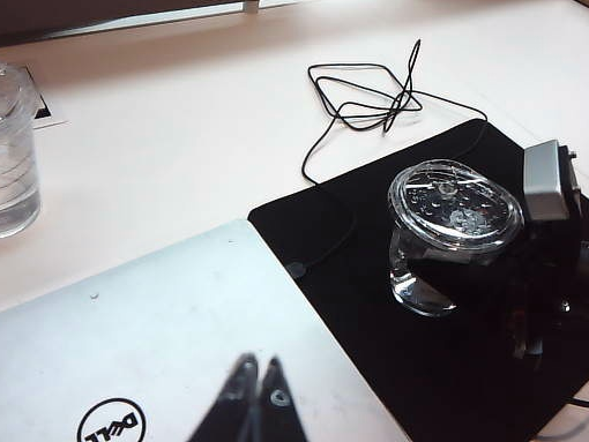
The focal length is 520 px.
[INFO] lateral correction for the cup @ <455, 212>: right
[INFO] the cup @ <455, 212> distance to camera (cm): 38.5
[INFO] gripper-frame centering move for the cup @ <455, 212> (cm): right 11.2; down 13.7
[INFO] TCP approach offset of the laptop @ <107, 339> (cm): 20.0
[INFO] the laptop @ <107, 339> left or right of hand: left
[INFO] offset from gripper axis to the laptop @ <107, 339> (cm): left 13.7; down 20.8
